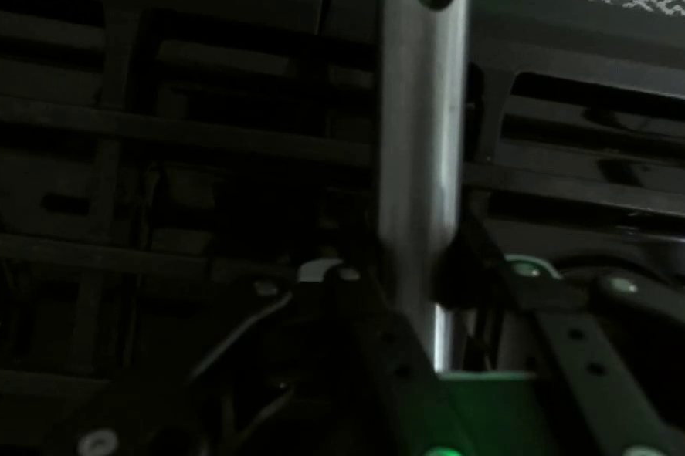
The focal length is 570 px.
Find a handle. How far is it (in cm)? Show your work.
Location: (423, 101)
Edges: (379, 134), (463, 137)
Span in the image = sqrt((463 - 379)^2 + (137 - 134)^2) = 84 px
Real span: about 2.4 cm
Distance = focal length * real span / span in the image = 570 * 2.4 / 84 = 16.3 cm
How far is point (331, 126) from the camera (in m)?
0.266
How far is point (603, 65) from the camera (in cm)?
24.0
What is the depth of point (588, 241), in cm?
29.7
